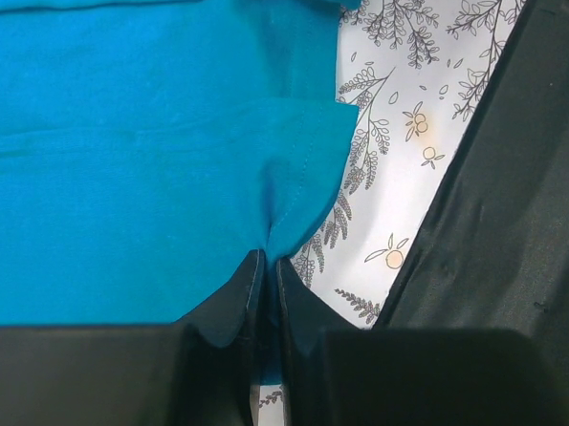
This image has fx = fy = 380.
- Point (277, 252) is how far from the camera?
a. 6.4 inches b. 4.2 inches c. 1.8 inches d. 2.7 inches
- a
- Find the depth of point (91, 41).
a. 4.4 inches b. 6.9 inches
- b
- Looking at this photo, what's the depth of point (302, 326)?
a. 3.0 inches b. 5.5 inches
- a
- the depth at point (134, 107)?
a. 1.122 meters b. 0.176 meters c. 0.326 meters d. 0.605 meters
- b
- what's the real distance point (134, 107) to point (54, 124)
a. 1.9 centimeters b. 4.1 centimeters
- b
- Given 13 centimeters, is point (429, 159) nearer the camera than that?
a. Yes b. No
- b
